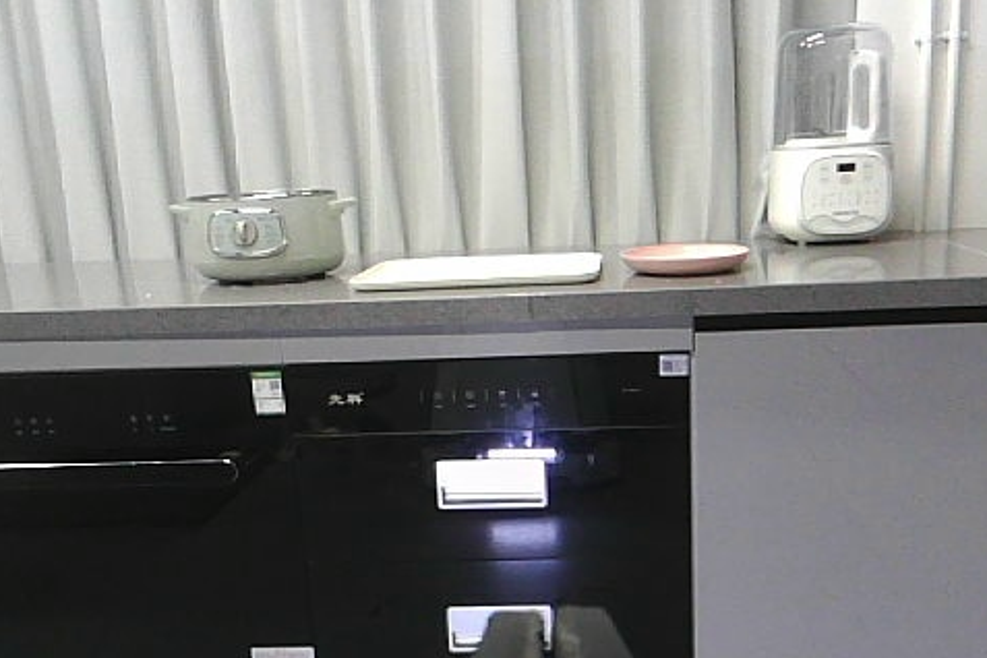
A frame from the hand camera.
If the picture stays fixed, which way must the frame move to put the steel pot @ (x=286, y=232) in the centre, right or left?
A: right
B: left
B: left
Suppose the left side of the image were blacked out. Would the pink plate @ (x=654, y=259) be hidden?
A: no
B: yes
A: no
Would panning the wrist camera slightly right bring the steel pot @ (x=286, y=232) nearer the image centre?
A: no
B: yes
A: no
